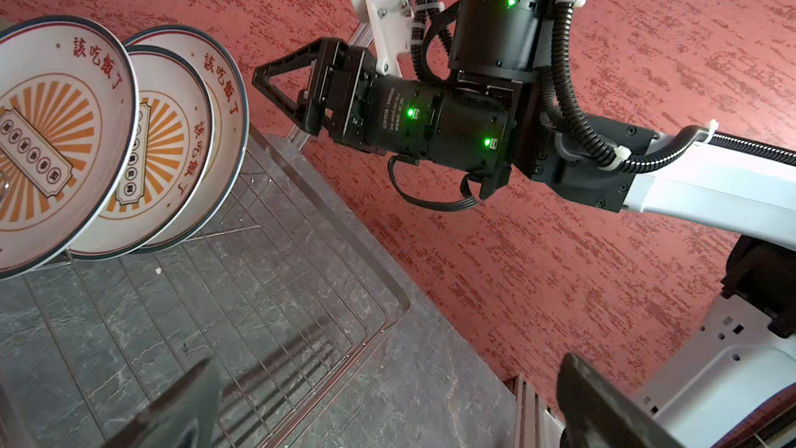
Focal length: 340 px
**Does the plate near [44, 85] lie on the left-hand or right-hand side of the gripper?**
left

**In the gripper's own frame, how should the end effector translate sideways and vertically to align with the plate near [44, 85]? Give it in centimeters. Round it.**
left: 26 cm / up: 3 cm

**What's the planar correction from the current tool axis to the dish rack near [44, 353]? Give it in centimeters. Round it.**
left: 24 cm / down: 12 cm

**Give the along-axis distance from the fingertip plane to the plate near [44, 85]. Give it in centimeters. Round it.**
20 cm

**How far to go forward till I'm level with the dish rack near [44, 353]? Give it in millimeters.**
104 mm

